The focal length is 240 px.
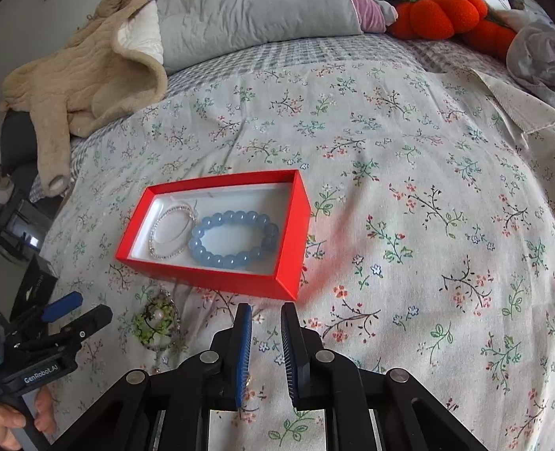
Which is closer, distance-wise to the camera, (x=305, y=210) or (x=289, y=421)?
(x=289, y=421)

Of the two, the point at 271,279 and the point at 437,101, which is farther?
the point at 437,101

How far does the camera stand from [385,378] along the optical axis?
0.196 feet

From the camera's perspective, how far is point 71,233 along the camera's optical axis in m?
0.36

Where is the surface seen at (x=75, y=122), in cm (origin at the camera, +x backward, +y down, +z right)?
(-67.6, -45.2, -81.2)

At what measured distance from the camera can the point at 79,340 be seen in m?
0.13

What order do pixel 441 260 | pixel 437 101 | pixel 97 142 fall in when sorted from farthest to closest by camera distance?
pixel 97 142 → pixel 437 101 → pixel 441 260

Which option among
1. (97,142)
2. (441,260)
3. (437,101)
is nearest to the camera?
(441,260)

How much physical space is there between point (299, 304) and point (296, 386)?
12.7 cm

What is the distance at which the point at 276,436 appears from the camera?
5.04 inches

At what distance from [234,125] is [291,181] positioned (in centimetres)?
23.7

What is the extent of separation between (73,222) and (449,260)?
0.60m

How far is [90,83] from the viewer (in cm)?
61.5

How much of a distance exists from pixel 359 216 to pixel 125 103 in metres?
0.60

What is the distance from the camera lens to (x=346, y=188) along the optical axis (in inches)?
9.45

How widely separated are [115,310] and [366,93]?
467 millimetres

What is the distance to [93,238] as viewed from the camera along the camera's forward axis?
322 mm

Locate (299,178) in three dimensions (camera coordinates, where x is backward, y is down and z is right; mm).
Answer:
(-192, -37, 17)

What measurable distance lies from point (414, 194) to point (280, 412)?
229 mm

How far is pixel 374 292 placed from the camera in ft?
0.58

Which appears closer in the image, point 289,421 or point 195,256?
point 289,421

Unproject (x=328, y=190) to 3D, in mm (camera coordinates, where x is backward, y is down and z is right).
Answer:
(-244, -36, 52)

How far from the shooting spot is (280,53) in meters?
0.47
